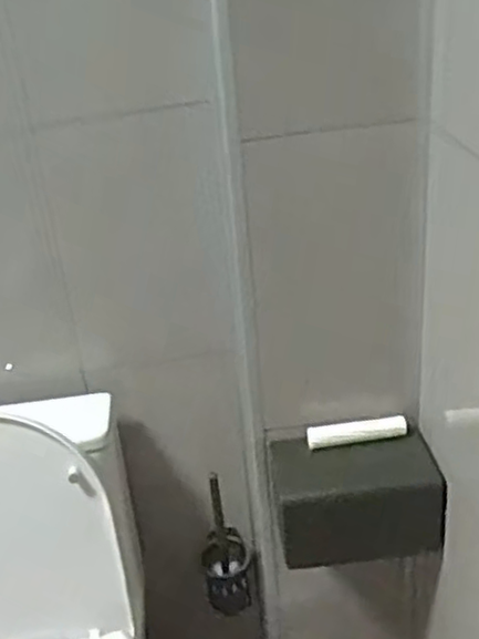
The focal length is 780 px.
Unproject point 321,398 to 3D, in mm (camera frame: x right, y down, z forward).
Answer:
(109, 106, 1053)

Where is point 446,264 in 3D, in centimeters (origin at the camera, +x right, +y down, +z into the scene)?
(25.6, -6.9, 99.2)

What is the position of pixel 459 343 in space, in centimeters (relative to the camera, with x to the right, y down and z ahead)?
(28.6, 3.2, 104.0)

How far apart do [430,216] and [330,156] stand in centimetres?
14.7

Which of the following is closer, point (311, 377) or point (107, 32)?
point (311, 377)

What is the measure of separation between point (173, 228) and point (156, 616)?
2.529 feet

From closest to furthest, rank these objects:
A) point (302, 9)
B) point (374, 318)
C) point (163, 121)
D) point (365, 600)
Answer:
point (302, 9) → point (374, 318) → point (365, 600) → point (163, 121)

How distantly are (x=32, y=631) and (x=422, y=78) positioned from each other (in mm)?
959

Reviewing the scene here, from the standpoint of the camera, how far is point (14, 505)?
1.186 metres

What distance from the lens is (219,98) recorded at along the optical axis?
0.848m

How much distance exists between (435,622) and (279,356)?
0.501 metres

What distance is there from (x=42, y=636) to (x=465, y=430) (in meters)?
0.692

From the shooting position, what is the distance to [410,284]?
1005 mm

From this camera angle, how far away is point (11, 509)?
118.6 centimetres

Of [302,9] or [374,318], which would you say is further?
[374,318]

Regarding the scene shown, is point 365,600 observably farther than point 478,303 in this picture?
Yes

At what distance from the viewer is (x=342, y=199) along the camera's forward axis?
3.112 feet

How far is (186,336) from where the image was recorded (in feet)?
4.895

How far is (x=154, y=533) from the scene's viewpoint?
4.991 ft

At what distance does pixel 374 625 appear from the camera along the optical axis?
1255mm

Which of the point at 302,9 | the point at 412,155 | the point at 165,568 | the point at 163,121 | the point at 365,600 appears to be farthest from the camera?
the point at 165,568

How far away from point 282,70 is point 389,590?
0.823 metres

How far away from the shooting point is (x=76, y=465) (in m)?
1.125
